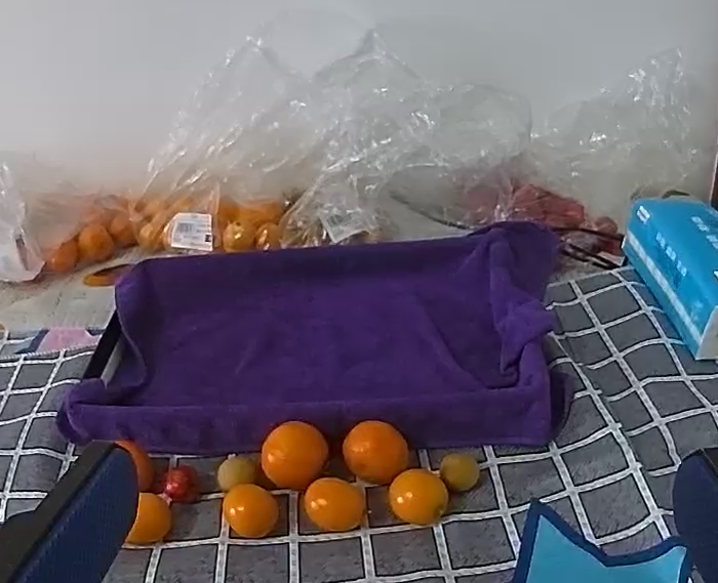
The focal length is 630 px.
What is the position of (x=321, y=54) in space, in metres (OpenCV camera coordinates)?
(-0.042, -0.251, 0.641)

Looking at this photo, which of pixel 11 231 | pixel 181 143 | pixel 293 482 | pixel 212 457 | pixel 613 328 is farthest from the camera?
pixel 181 143

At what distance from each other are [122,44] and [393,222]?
361mm

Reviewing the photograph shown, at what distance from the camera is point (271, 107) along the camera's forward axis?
61.6 cm

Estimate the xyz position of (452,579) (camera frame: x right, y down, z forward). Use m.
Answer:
(0.048, 0.156, 0.314)

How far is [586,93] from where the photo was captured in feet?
2.174

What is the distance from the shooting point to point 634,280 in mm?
514

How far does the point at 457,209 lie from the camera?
1.940 feet

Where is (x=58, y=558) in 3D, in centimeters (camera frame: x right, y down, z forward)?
(-4.5, 4.0, 8.1)

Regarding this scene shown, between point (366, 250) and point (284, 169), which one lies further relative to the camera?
point (284, 169)

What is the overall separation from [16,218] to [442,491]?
0.435m

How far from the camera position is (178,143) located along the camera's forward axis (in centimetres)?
61.9

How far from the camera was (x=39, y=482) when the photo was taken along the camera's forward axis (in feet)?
1.260

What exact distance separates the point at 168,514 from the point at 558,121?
555 mm

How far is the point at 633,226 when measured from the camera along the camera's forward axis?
1.706 ft

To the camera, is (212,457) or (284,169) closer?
(212,457)

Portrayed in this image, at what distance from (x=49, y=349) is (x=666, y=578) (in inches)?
19.91

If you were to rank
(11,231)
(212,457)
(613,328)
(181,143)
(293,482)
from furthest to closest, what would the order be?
(181,143), (11,231), (613,328), (212,457), (293,482)

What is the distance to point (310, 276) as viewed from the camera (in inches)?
22.20

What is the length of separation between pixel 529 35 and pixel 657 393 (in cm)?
42.0

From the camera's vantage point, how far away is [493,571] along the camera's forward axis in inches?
12.46

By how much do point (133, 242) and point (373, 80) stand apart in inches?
12.33

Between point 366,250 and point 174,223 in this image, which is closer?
point 366,250
